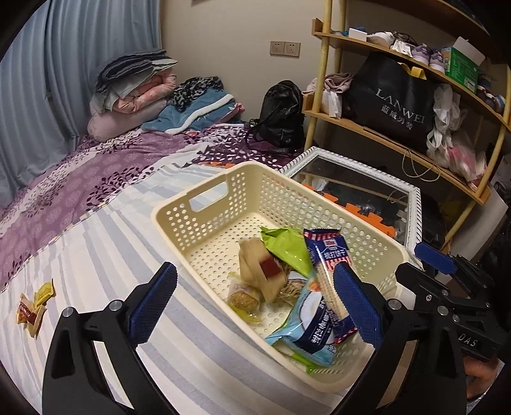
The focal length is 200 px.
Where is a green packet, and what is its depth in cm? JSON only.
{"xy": [284, 242], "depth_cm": 24.7}
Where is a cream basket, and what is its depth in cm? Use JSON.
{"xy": [259, 196], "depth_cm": 35.5}
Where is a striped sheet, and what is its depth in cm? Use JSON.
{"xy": [204, 365], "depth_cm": 18.0}
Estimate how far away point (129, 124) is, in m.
0.992
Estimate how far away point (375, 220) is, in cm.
37.9
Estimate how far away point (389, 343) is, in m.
0.043
